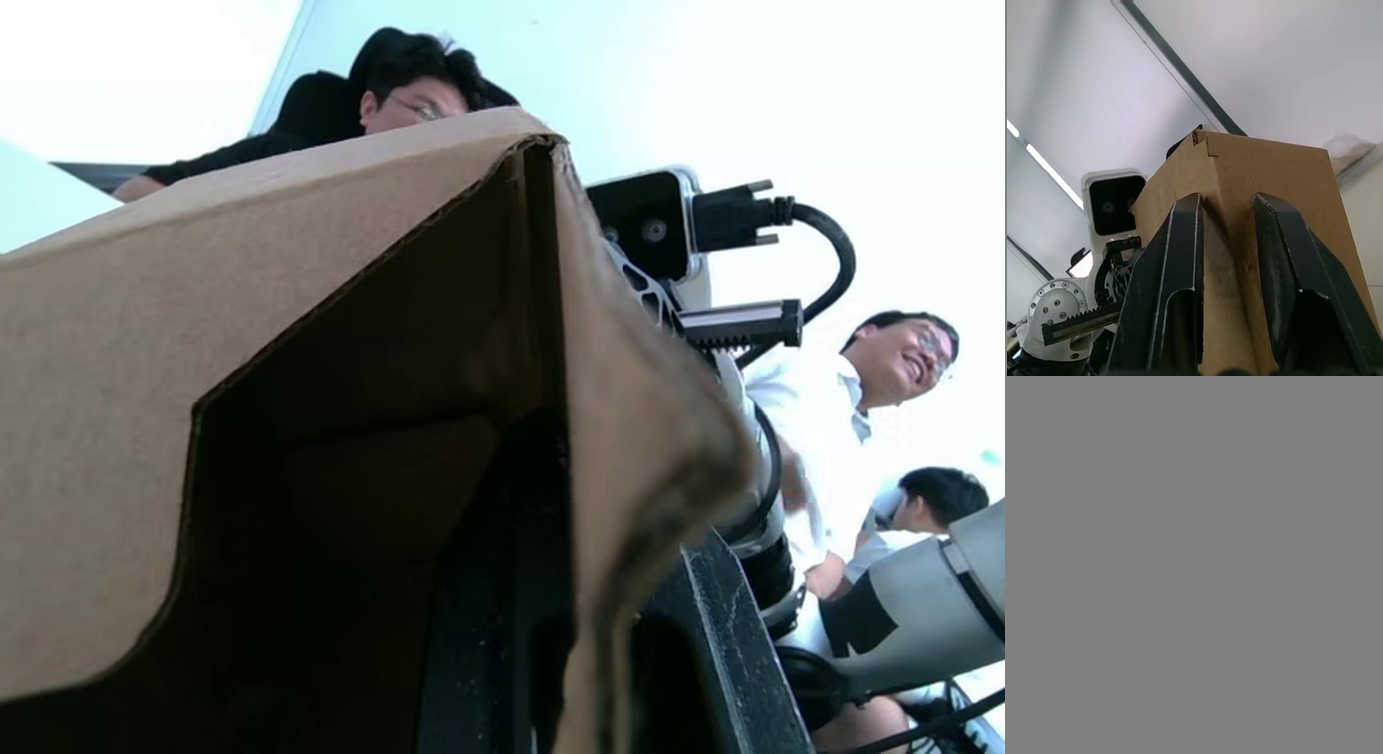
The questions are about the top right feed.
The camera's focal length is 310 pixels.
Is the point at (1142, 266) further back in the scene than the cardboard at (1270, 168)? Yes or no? no
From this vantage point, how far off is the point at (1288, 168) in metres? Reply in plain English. About 0.121 m from the camera.
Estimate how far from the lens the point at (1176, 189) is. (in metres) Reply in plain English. Looks like 0.127 m.
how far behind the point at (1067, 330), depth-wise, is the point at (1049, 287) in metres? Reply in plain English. It's 0.133 m deeper.
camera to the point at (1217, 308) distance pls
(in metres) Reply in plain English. Approximately 0.101 m.
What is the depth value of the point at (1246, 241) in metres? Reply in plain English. I'd estimate 0.096 m.
